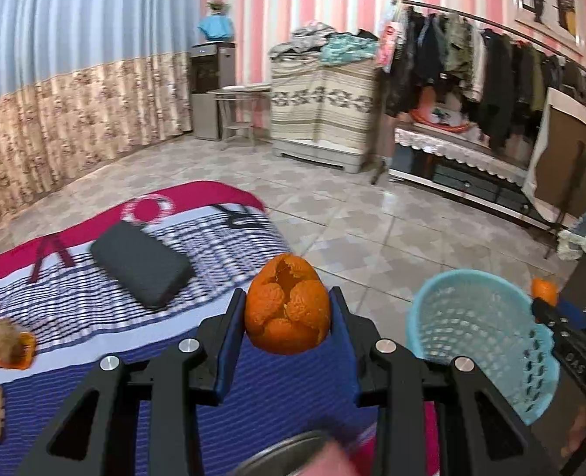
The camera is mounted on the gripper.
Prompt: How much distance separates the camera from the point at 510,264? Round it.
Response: 113 cm

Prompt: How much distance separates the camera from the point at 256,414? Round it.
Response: 19 cm

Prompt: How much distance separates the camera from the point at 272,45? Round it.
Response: 206 cm

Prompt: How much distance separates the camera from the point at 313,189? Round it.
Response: 168 cm

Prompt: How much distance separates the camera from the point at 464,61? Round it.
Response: 109 cm

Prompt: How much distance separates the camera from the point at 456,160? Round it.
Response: 156 cm

